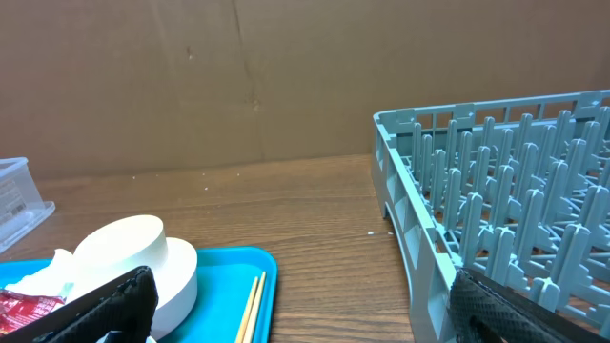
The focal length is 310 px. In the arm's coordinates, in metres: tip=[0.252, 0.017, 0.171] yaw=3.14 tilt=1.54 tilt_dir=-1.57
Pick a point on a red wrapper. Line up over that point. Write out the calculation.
Red wrapper: at (24, 309)
Where the gripper would land: below the picture
Error right in the picture ~ -0.308 m
Error up in the picture ~ 0.147 m
Picture right, in the arm's axes = (cos(yaw), sin(yaw)) = (cos(3.14), sin(3.14)) = (-1.000, 0.002)
Picture up, in the arm's axes = (-sin(yaw), cos(yaw)) = (-0.002, -1.000)
Move = error right * picture right + error up * picture up = -0.308 * (-1.000, 0.002) + 0.147 * (-0.002, -1.000) = (0.308, -0.148) m
Target = tip + move = (0.252, 0.017) + (0.308, -0.148) = (0.560, -0.131) m
Distance to move = sqrt(0.308**2 + (-0.148)**2) = 0.342 m
Lined up already (within 0.02 m)? 0.342 >= 0.02, so no
